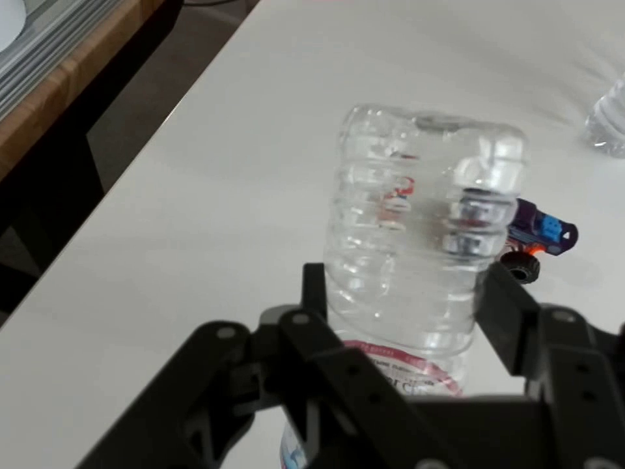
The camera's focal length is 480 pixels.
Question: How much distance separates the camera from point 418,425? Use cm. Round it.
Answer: 8 cm

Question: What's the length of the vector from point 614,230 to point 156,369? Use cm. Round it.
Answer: 37 cm

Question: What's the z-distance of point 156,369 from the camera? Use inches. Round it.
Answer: 11 in

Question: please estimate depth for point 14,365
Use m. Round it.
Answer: 0.26 m

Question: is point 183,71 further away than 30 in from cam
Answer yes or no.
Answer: yes

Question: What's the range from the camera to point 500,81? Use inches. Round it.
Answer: 19 in

